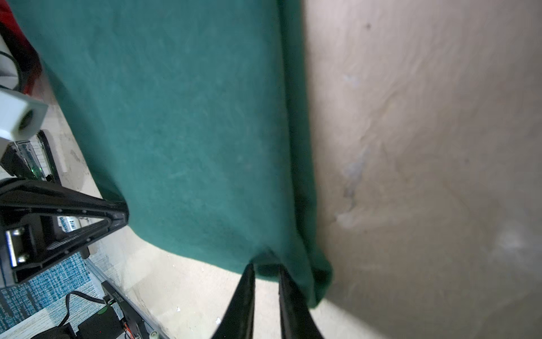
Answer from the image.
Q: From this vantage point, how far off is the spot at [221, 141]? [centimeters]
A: approximately 7.3 centimeters
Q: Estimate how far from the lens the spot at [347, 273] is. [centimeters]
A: approximately 8.0 centimeters
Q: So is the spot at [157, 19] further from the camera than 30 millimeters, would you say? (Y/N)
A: Y
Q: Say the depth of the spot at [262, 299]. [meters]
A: approximately 0.118 meters
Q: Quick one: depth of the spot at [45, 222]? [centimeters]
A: approximately 16.8 centimeters
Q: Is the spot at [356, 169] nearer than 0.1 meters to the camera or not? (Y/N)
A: Y
